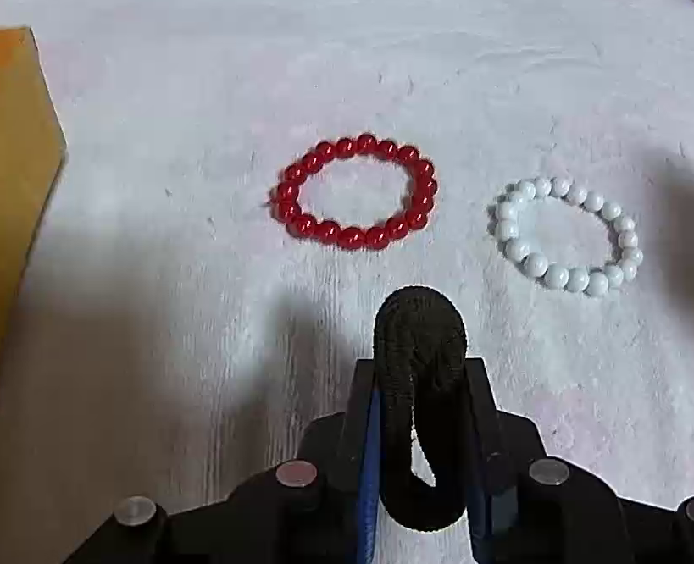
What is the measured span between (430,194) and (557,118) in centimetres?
10.8

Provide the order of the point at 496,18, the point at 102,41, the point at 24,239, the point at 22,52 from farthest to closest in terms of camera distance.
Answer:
1. the point at 496,18
2. the point at 102,41
3. the point at 24,239
4. the point at 22,52

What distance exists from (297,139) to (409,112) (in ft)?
0.193

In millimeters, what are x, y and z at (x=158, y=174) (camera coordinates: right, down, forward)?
(-81, -44, 210)

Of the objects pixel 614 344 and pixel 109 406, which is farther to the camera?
pixel 614 344

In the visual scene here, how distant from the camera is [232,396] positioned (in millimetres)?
161

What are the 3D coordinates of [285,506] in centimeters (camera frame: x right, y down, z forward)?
(-1.0, 3.4, 7.3)

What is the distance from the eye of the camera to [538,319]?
0.611 ft

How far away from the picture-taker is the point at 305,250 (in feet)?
0.638

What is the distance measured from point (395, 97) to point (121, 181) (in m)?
0.138

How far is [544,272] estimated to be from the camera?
0.634 feet

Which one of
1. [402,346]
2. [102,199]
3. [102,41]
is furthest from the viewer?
[102,41]

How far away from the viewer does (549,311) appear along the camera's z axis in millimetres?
189

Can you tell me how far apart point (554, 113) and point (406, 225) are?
0.131 meters

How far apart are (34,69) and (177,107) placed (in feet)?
0.276

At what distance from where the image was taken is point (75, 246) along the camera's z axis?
0.186 m

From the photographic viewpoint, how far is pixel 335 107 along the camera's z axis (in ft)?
0.786

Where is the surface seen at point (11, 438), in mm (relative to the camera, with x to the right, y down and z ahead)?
(-112, 53, 141)

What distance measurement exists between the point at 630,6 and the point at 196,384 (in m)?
0.509

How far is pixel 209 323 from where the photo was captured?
175 millimetres

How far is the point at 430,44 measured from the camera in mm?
285

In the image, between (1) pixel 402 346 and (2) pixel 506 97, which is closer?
(1) pixel 402 346

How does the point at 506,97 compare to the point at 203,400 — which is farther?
the point at 506,97
